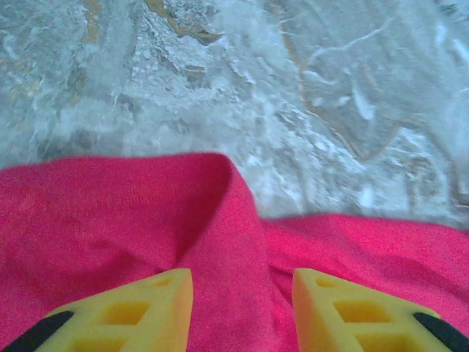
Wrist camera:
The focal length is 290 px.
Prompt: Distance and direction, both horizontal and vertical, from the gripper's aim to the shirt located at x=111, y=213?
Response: Left 57 millimeters and up 3 millimeters

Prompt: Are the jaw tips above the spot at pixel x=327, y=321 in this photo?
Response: Yes

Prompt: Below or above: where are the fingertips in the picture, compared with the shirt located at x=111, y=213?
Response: Below

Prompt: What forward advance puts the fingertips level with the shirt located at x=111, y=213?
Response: ~37 millimeters

